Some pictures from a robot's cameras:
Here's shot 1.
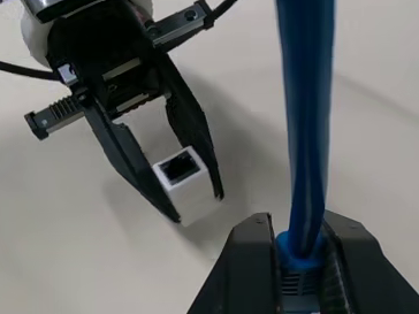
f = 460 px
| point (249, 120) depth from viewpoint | 272 mm |
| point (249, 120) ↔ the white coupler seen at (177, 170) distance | 91 mm |
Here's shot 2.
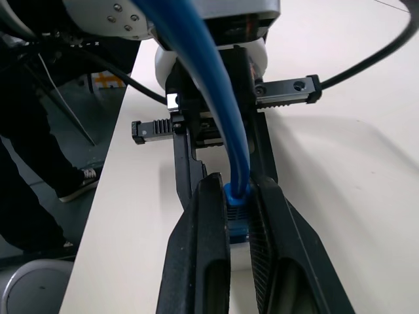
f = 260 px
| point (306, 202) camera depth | 166 mm |
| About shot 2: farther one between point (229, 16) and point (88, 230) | point (88, 230) |
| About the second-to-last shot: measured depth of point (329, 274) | 75 mm |
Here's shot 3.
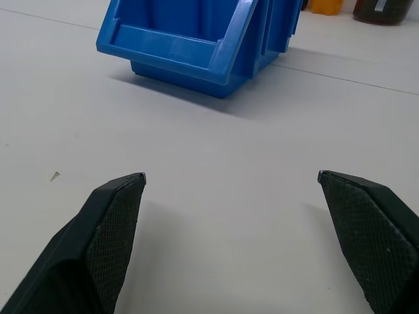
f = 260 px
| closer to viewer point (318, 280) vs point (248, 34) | point (318, 280) |
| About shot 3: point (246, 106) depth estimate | 192 mm |
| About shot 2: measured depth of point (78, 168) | 1187 mm |
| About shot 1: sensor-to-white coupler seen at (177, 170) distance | 194 mm |
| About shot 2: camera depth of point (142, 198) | 184 mm |
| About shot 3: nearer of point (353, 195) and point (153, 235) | point (353, 195) |
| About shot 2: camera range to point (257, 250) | 73 mm |
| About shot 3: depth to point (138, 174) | 95 mm |
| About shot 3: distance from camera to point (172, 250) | 98 mm |
